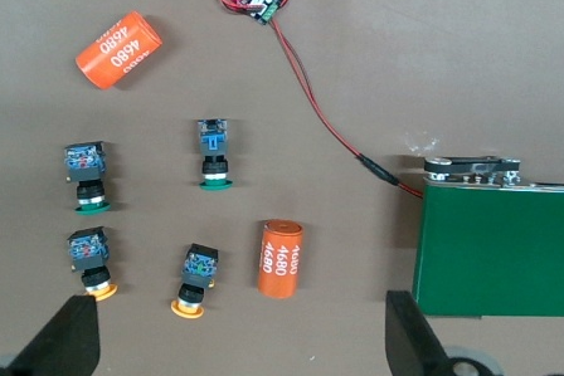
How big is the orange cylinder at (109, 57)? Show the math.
Real size ~ 8.4 cm
Opposite edges: (87, 76), (149, 25)
Size in pixels = sqrt((149 - 87)**2 + (76 - 25)**2) = 80 px
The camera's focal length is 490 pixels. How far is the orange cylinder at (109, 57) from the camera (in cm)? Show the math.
Depth = focal length * real size / size in pixels = 490 * 8.4 / 80 = 51.5 cm
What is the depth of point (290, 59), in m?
0.561
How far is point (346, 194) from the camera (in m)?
0.590
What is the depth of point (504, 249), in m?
0.540
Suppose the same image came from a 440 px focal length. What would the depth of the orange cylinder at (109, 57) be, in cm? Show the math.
Depth = focal length * real size / size in pixels = 440 * 8.4 / 80 = 46.2 cm
